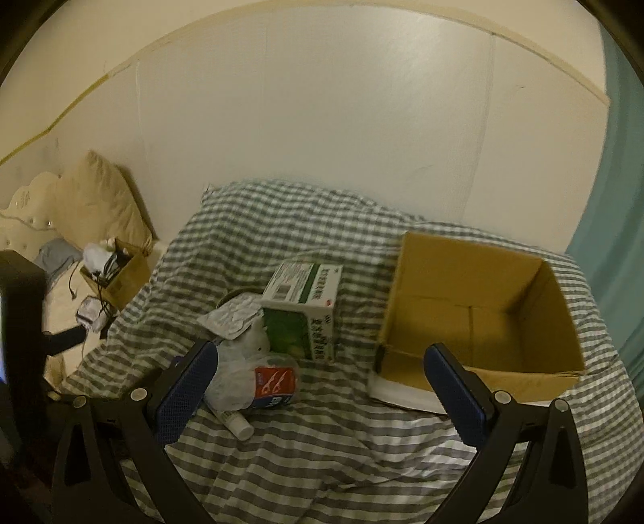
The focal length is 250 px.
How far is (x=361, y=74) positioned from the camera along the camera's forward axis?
12.47 inches

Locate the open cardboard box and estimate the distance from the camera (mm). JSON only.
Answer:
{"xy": [479, 310], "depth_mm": 314}

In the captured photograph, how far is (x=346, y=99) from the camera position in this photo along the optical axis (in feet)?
1.159

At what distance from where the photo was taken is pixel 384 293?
367 mm

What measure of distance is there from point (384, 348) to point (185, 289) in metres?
0.306

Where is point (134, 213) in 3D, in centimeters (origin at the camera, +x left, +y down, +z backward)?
(55.2, -16.5, -56.3)

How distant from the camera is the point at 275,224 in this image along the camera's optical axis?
404 millimetres

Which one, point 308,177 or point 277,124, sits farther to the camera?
point 308,177

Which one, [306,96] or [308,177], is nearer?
[306,96]

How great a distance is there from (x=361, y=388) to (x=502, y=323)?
23.3 cm

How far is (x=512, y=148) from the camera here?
313 mm

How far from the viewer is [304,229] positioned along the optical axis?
404 mm

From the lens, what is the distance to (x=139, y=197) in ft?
1.988

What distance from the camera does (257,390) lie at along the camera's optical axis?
0.645 ft

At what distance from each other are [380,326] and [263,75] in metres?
0.475

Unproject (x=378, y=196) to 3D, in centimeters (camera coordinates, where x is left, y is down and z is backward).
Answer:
(-10.8, -14.1, -45.5)

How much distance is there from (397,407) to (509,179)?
44.2 centimetres

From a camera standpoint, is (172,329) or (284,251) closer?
(172,329)
